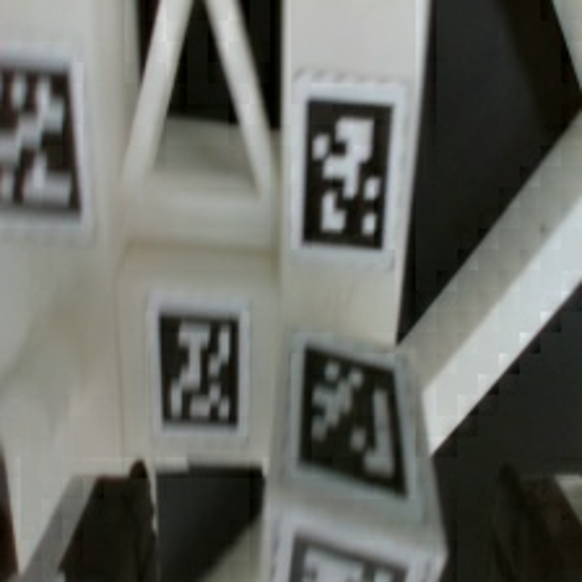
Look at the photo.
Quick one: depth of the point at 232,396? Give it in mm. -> The depth is 111 mm.
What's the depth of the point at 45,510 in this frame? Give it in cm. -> Estimated at 11.6 cm.
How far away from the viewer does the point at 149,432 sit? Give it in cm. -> Approximately 11.2 cm.
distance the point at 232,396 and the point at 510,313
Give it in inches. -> Straight line: 5.5 in.
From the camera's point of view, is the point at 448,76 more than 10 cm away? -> yes
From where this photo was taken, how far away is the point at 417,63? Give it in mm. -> 92 mm or so.
